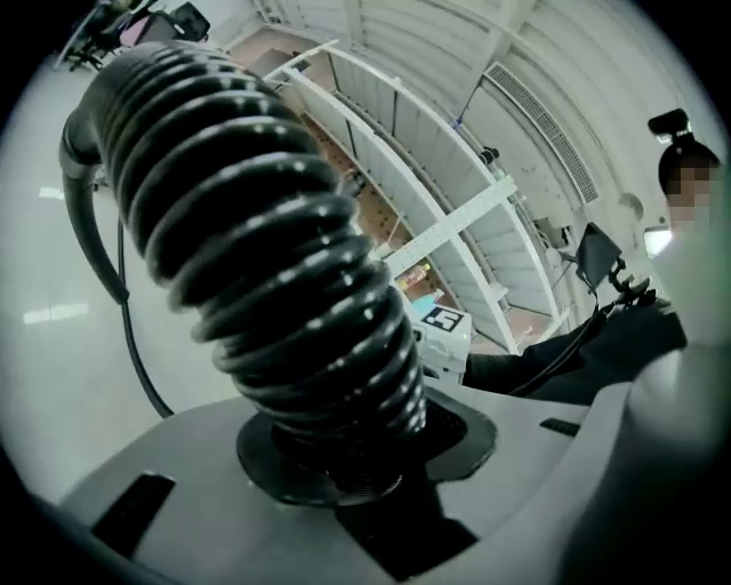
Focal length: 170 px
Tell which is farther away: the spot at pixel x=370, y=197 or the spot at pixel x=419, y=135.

the spot at pixel x=370, y=197

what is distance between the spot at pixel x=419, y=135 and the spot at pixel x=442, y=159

about 0.27 meters

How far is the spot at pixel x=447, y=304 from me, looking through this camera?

about 1.54 meters

